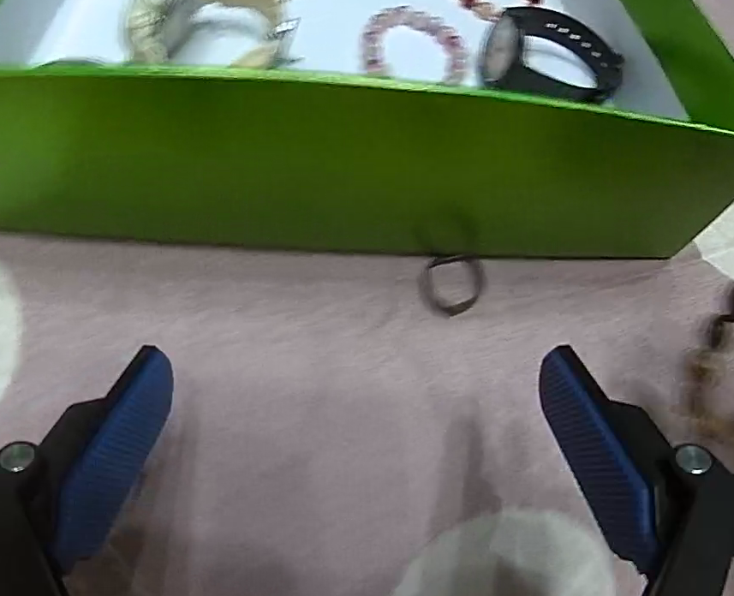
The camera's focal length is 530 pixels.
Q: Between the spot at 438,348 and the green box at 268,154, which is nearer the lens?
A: green box at 268,154
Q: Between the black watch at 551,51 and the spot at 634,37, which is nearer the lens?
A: spot at 634,37
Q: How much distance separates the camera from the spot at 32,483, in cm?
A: 6.7
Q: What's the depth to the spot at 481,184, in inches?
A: 5.3
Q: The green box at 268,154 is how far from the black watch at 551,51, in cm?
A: 18.4
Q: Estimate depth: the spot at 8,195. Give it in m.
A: 0.125
